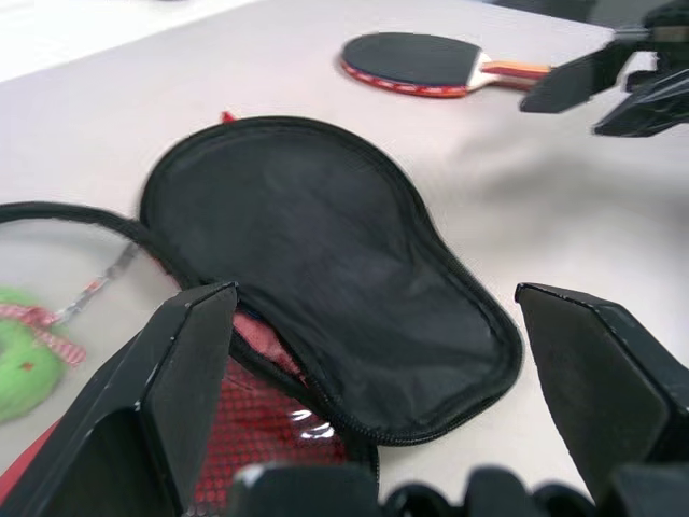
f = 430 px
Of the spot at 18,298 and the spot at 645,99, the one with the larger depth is the spot at 18,298.
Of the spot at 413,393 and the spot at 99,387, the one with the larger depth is the spot at 413,393.
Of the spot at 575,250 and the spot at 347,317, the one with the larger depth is the spot at 575,250.
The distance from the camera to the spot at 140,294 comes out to 244 mm.
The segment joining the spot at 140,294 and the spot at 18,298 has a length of 66 mm.
